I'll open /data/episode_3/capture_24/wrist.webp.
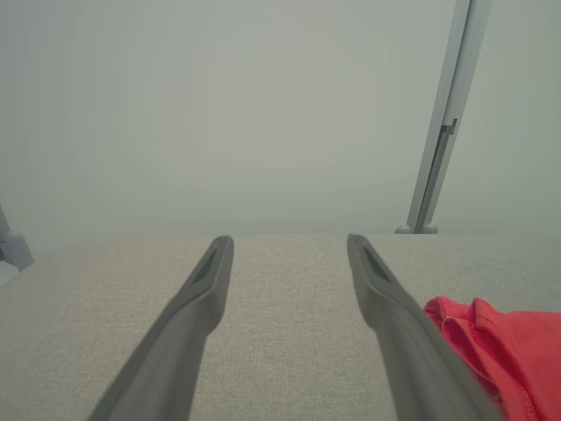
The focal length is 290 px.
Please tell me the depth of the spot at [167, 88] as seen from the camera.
22.7 in
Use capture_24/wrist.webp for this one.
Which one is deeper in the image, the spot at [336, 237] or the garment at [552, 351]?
the spot at [336, 237]
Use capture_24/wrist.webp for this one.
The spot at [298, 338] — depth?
9.2 in
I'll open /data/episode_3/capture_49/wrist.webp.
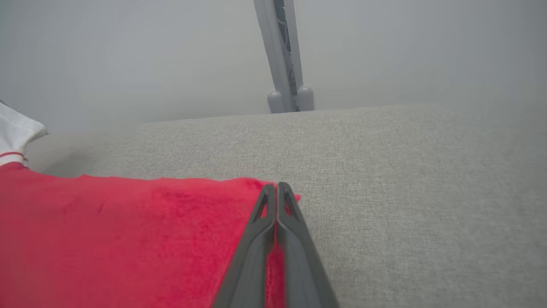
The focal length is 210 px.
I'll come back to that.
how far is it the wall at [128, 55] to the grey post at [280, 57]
15.0 in
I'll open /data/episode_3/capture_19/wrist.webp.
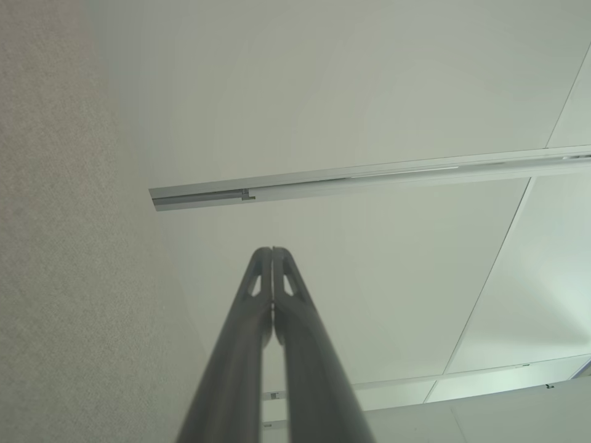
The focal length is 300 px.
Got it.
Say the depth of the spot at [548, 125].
28.8 in
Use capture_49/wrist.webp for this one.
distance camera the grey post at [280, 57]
18.5 in
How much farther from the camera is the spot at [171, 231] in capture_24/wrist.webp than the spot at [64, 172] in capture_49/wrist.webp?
16.9 in
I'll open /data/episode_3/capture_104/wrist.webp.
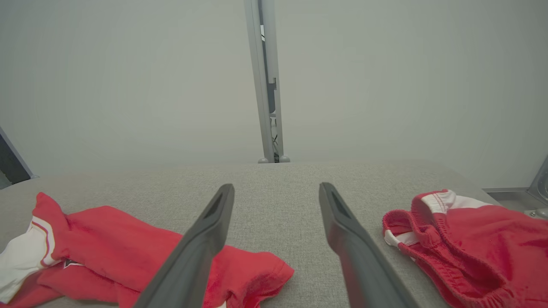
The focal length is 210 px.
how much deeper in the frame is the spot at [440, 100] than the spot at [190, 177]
8.0 in
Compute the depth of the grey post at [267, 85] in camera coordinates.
25.5 in
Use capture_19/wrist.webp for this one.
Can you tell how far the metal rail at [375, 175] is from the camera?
29.3 in
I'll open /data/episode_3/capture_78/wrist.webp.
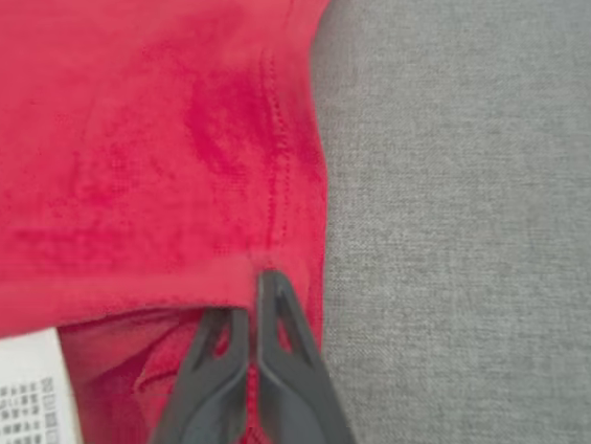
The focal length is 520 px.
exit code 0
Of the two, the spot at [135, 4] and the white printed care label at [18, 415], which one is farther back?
the spot at [135, 4]
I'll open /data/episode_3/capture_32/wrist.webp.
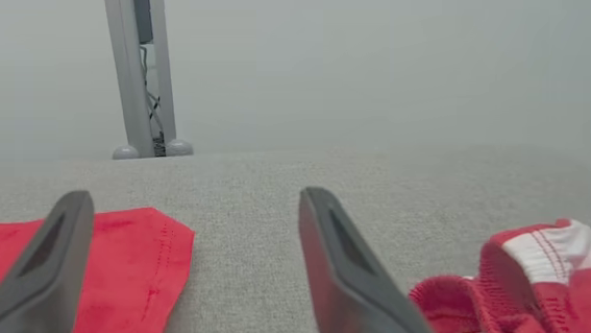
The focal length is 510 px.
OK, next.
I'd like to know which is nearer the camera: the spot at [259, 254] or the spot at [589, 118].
the spot at [259, 254]
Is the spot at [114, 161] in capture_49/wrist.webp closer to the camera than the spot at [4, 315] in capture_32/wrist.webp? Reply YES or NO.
NO
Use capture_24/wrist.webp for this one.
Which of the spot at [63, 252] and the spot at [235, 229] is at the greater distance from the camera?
the spot at [235, 229]
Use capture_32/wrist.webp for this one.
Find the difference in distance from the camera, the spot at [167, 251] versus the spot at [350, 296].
7.4 in
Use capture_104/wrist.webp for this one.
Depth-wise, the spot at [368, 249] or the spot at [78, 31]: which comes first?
the spot at [368, 249]
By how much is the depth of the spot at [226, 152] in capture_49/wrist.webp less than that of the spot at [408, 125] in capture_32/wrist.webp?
21.0 in
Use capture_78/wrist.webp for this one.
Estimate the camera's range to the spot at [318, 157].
6.3 in
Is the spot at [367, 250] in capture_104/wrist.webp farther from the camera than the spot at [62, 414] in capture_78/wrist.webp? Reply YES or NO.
NO
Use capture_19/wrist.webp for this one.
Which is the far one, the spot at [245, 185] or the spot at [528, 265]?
the spot at [528, 265]
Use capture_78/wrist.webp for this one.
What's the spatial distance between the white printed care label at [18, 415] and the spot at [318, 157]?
4.2 in
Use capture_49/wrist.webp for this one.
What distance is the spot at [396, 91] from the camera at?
18.7 in
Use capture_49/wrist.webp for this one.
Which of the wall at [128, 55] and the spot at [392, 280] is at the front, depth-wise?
the spot at [392, 280]
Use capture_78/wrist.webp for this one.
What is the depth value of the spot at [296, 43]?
6.7 in
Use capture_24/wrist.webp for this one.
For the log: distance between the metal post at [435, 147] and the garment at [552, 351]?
22.0 in
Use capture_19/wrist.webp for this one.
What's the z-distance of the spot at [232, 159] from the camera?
26.3 in
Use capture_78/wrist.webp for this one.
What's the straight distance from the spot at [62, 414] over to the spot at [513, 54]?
6.9 in
